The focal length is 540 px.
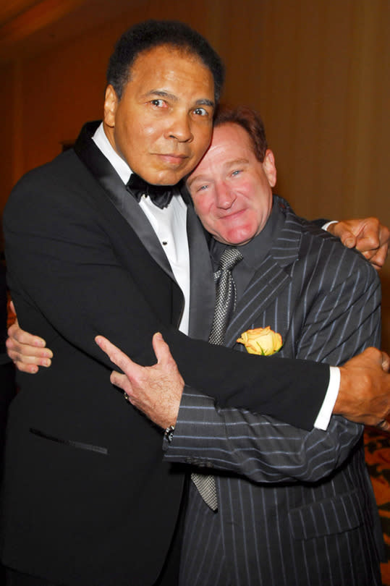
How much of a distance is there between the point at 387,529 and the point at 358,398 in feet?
6.59

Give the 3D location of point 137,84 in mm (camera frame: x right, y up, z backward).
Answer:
(-149, 543, -1413)

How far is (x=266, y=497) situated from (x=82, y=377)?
0.59 meters

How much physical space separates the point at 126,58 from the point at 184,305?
679mm

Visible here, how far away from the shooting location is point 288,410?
1.29m

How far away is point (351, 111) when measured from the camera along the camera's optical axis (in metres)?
4.84

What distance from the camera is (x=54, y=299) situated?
51.1 inches

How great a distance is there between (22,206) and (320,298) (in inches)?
32.0

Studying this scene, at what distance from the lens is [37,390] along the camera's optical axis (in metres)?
1.48

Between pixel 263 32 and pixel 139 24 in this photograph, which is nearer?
pixel 139 24

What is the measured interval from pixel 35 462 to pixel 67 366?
0.89ft

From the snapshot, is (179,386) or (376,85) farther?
(376,85)

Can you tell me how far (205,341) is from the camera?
134cm

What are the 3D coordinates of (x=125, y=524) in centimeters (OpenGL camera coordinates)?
(-19, -62, -146)

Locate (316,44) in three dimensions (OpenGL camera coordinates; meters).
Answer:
(1.14, 2.33, -5.10)

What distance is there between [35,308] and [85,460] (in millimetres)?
425

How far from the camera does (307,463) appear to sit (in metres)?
1.31

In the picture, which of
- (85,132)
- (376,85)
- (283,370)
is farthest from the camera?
(376,85)

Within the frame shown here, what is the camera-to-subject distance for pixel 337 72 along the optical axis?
493 cm

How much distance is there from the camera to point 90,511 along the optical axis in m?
1.43

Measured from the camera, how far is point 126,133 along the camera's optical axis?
1.45 metres

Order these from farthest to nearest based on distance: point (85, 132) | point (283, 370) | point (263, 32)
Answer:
point (263, 32)
point (85, 132)
point (283, 370)

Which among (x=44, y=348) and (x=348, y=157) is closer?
(x=44, y=348)
